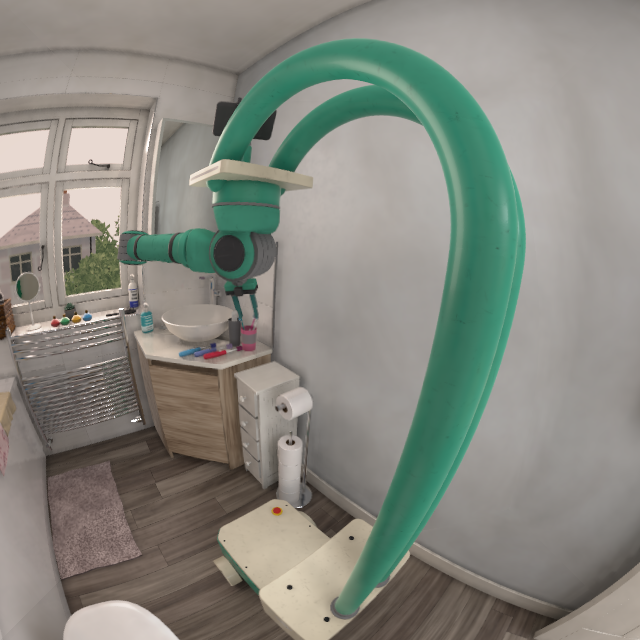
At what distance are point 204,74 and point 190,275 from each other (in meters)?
1.343

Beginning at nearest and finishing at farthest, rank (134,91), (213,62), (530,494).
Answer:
1. (530,494)
2. (134,91)
3. (213,62)

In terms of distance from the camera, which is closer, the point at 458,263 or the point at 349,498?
the point at 458,263

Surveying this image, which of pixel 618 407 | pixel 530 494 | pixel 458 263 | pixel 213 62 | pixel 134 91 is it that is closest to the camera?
pixel 458 263

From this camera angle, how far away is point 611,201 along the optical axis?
36.1 centimetres

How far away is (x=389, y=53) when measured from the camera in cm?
18.3

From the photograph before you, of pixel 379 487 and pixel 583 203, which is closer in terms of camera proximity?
pixel 583 203

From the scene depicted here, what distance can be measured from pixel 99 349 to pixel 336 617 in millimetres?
1681

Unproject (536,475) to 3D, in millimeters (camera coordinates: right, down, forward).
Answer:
(660, 474, 576)

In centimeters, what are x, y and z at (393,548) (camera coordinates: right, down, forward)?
(10.3, 32.1, 29.1)

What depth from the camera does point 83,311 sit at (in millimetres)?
1284

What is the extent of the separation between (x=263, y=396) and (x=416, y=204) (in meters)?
0.931

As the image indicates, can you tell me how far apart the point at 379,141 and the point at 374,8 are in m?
0.711

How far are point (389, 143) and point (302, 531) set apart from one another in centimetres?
145.3

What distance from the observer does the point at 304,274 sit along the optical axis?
1.158m

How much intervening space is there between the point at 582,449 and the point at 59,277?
2.447 meters

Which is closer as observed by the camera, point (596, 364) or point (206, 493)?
point (596, 364)

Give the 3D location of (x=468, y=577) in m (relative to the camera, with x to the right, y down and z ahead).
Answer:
(0.643, 1.115, 0.715)

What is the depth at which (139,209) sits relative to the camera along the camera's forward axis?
1.329 m

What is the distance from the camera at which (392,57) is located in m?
0.182

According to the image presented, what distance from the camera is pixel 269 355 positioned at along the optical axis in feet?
4.593

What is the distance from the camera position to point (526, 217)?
0.544 metres

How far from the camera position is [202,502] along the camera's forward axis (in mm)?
1141
